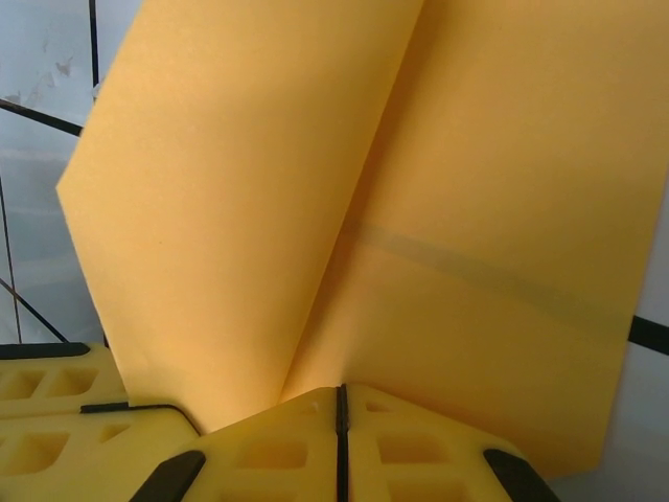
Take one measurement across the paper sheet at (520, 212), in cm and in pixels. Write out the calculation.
Real span ≈ 4.6 cm
Edges: (365, 167), (647, 250)
Apparent span = √((647 − 365)² + (250 − 167)²) = 294 px
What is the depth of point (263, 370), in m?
0.098
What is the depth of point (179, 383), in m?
0.101
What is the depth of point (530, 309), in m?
0.068
